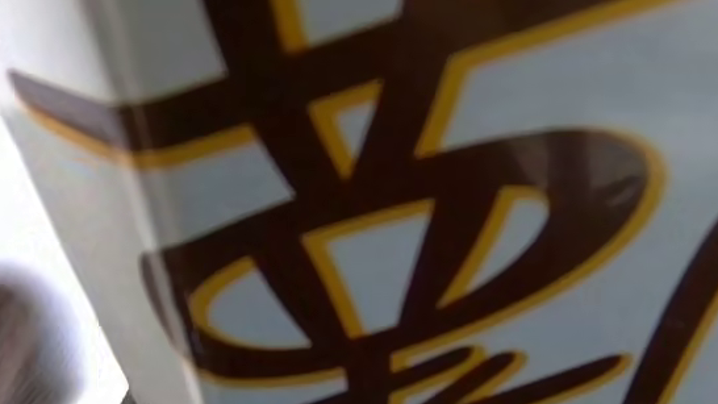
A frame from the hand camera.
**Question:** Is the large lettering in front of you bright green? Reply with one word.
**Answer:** No

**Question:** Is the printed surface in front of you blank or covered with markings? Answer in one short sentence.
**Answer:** It is covered with large printed markings.

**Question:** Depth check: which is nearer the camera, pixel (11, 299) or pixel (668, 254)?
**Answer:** pixel (668, 254)

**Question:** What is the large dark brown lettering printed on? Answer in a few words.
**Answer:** A pale grey or white surface

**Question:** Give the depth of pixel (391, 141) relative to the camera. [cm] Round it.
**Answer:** 4cm

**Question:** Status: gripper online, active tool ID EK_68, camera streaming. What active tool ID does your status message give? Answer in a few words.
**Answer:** EK_68

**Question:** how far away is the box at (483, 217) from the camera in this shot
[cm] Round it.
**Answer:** 4cm

